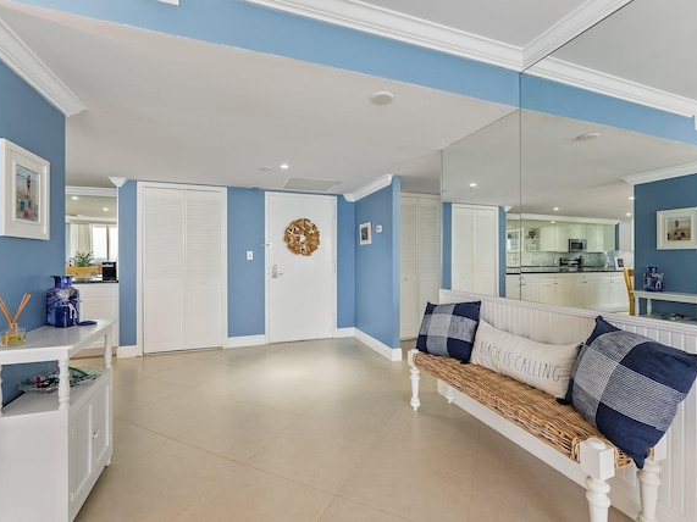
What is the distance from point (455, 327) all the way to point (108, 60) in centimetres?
256

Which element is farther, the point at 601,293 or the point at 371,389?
the point at 371,389

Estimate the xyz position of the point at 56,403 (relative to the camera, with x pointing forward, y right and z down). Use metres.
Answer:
(1.53, -1.29, 0.63)

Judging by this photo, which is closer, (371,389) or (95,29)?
(95,29)

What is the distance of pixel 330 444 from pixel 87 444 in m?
1.29

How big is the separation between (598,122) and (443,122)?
903 mm

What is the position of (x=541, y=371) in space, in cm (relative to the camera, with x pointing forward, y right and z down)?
(181, 103, 59)

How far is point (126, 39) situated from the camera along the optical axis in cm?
150

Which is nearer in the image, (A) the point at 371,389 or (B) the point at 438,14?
(B) the point at 438,14

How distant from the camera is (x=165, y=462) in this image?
2018 millimetres

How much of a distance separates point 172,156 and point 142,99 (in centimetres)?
125

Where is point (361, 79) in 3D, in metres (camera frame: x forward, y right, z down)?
(1.81, 0.07, -0.96)

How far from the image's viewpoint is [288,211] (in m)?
4.86

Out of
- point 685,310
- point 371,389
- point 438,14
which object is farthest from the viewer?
point 371,389

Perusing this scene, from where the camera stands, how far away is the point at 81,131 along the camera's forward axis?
103 inches

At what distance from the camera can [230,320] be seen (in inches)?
181

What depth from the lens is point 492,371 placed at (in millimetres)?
2152

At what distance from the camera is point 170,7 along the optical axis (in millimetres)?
1468

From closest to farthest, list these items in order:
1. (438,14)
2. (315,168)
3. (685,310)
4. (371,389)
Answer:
1. (685,310)
2. (438,14)
3. (371,389)
4. (315,168)

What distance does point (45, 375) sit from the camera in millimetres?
1834

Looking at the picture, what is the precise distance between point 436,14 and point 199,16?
1144 mm

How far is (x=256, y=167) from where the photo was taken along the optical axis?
3.62 m

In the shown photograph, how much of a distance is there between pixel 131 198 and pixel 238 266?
1.50 metres
